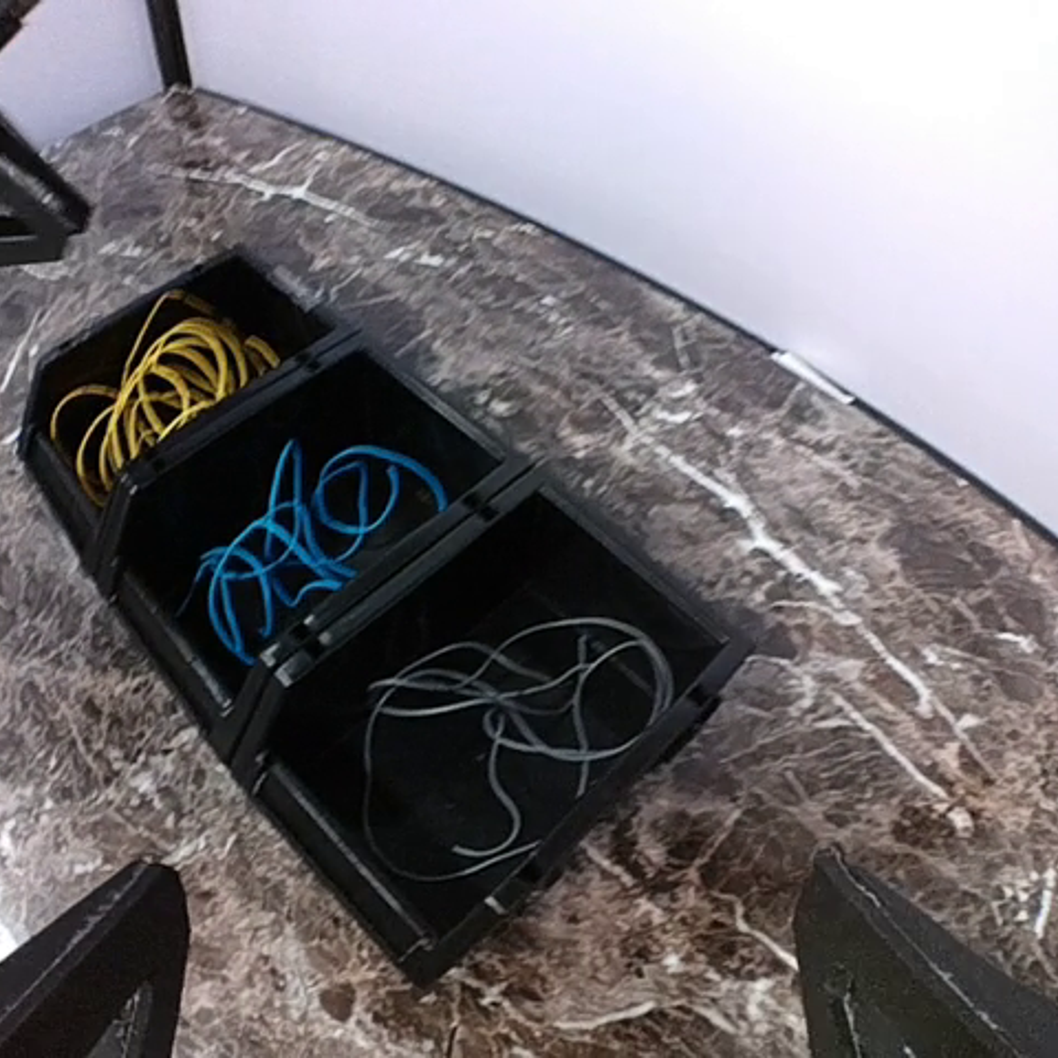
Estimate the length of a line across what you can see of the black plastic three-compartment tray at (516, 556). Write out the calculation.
Actual size ≈ 17.7 cm
Edge pixels: (197, 720), (485, 432)
Size in the image = √((485 − 197)² + (720 − 432)²) = 407 px
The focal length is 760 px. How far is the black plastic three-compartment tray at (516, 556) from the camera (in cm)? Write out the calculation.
Depth = focal length × actual size / size in the image = 760 × 17.7 / 407 = 33.1 cm
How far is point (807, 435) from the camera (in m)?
0.448
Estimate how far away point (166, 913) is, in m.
0.093
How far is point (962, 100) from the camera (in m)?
0.317
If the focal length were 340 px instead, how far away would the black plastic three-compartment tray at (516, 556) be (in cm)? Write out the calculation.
Depth = focal length × actual size / size in the image = 340 × 17.7 / 407 = 14.8 cm
